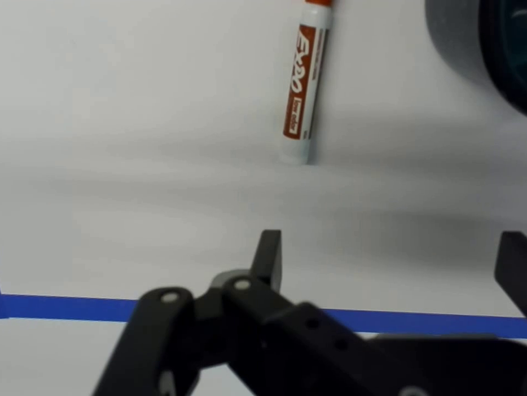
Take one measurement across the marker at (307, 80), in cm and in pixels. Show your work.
Physical size ≈ 1.7 cm
Opposite edges: (290, 77), (318, 82)
Size in the image = √((318 − 290)² + (82 − 77)²) = 28 px
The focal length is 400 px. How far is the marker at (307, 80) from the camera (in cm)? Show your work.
Distance = focal length × physical size ÷ size in the image = 400 × 1.7 ÷ 28 = 24.3 cm
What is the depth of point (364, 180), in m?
0.275
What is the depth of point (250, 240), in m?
0.295
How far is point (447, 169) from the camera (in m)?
0.274
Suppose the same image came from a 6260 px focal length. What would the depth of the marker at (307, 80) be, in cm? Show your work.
Distance = focal length × physical size ÷ size in the image = 6260 × 1.7 ÷ 28 = 380.1 cm
